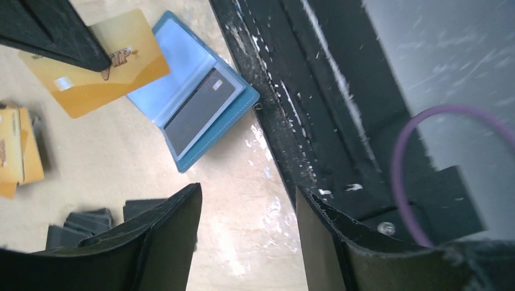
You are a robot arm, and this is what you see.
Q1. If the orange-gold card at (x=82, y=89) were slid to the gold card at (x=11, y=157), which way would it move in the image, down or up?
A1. Down

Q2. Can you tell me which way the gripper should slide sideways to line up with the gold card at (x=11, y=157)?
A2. Left

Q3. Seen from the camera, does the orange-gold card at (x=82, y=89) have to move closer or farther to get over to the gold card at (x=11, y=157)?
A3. Farther

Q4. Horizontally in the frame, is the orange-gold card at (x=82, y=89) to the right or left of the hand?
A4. Left

